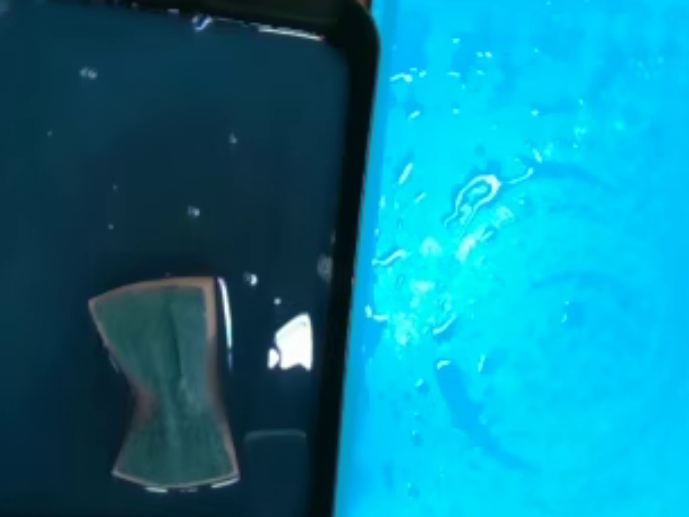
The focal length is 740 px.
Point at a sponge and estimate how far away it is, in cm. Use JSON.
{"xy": [155, 316], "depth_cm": 31.7}
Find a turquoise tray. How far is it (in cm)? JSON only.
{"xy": [647, 109], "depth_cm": 38.5}
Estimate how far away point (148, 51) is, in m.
0.336
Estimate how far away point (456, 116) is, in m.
0.367
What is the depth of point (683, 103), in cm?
38.9
